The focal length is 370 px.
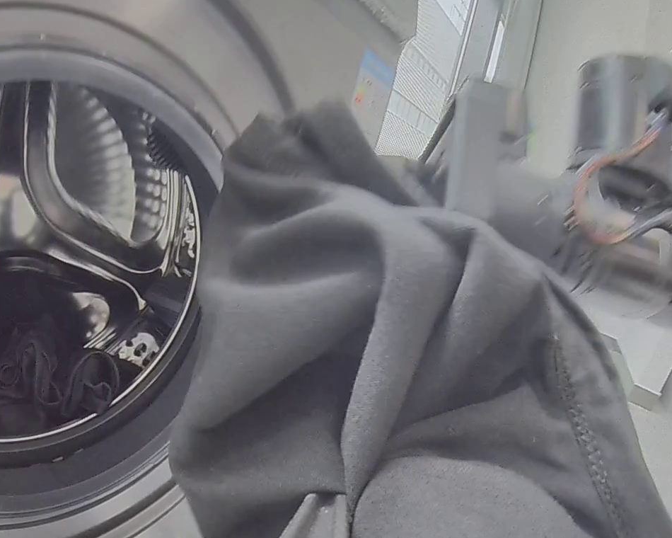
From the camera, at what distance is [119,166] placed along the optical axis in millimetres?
465

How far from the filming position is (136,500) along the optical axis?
0.913 ft

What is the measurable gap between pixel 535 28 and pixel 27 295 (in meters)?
2.674

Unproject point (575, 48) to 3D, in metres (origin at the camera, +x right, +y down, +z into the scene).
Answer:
(1.484, -1.405, 1.835)

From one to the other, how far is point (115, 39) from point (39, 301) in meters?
0.411

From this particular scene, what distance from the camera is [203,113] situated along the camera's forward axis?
0.751 ft

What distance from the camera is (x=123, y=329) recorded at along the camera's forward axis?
1.764 ft

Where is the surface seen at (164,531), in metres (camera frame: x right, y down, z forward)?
(-0.182, 0.271, 0.310)

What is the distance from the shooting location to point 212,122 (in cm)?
23.8

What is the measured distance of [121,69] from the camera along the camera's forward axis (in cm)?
17.5

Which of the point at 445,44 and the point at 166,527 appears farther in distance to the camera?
the point at 445,44

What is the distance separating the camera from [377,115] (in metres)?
0.368

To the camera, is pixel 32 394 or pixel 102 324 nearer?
pixel 32 394

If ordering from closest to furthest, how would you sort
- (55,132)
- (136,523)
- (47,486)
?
1. (47,486)
2. (136,523)
3. (55,132)

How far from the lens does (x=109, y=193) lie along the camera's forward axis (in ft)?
1.511

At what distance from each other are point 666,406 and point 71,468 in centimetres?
216.9

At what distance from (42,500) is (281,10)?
1.341 feet
